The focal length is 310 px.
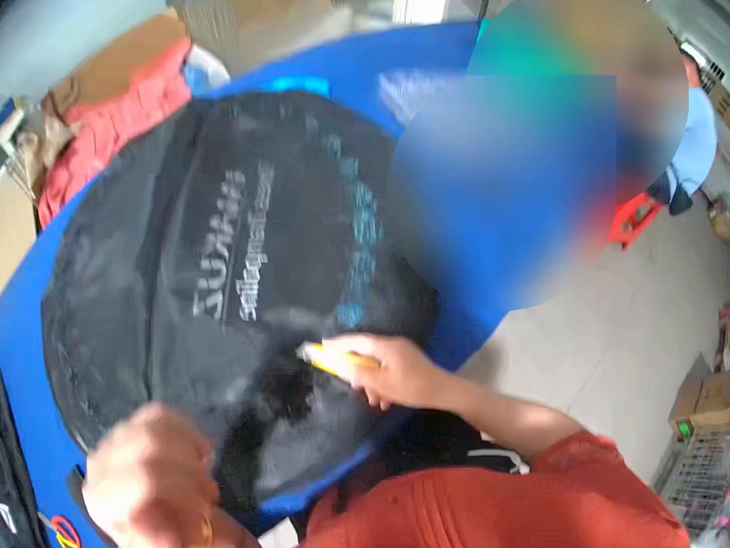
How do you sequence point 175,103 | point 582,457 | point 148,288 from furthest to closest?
point 175,103 → point 148,288 → point 582,457

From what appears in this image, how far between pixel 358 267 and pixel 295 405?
8.73 inches

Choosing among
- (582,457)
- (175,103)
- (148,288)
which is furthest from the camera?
(175,103)

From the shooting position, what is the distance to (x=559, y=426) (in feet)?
1.008

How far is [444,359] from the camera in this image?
436 millimetres

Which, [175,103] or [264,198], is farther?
[175,103]

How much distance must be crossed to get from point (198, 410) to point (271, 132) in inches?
21.42

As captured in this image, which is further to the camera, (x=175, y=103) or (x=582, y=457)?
(x=175, y=103)

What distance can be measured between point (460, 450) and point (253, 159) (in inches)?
24.86

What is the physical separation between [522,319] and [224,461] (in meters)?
1.224

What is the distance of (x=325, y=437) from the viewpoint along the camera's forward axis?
0.356 metres

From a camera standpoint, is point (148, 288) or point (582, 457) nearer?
point (582, 457)

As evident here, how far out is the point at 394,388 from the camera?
343 mm

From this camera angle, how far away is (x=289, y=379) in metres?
0.386

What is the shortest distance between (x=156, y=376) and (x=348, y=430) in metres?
0.304

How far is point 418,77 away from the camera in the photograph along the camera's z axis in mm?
668

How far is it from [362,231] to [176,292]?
0.323 m

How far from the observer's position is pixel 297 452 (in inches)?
13.53

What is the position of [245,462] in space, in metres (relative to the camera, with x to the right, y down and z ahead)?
(-0.164, 0.245, 0.329)

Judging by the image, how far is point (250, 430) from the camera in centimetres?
34.7

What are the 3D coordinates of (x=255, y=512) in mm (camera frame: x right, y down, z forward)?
(-156, 321, 305)

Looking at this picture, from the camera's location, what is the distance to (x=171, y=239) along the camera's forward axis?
1.575 ft

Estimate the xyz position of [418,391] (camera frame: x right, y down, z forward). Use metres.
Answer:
(0.062, 0.137, 0.338)
